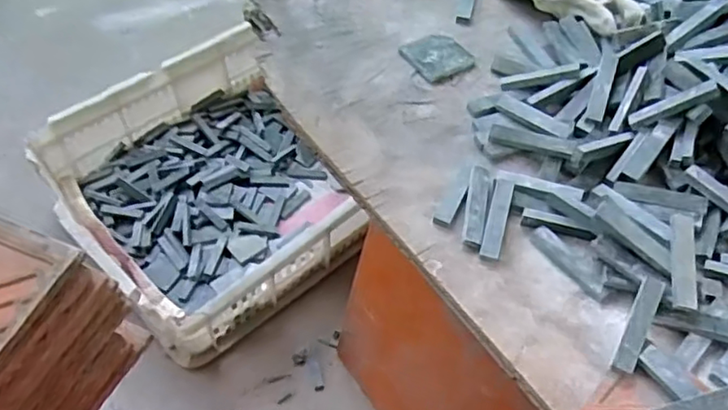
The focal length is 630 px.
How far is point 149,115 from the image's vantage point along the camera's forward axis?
0.920m

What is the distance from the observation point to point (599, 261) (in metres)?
0.409

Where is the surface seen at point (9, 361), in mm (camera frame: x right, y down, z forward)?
(-209, 92, 380)

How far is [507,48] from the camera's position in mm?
531

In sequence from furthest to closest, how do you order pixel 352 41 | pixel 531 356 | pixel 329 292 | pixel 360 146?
pixel 329 292
pixel 352 41
pixel 360 146
pixel 531 356

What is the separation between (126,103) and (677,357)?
0.759 m

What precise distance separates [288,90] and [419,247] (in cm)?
17.0

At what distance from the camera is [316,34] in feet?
1.728

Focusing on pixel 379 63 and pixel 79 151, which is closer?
pixel 379 63

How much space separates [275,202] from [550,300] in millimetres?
597

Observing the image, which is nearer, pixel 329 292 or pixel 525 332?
pixel 525 332

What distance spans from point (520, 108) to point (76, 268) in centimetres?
32.8

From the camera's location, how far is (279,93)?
49.5 cm

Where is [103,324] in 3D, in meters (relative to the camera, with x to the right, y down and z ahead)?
(-0.180, 0.083, 0.444)

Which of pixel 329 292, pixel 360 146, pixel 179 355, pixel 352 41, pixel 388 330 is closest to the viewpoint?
pixel 360 146

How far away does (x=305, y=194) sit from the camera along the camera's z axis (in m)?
0.956

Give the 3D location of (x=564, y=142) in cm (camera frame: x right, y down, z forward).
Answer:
(14.4, -4.5, 44.8)

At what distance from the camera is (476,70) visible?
1.696 feet

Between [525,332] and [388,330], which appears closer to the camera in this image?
[525,332]

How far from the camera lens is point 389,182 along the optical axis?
17.79 inches

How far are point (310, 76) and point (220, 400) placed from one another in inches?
19.16

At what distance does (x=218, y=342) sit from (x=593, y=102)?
566mm

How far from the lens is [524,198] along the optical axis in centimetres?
43.9
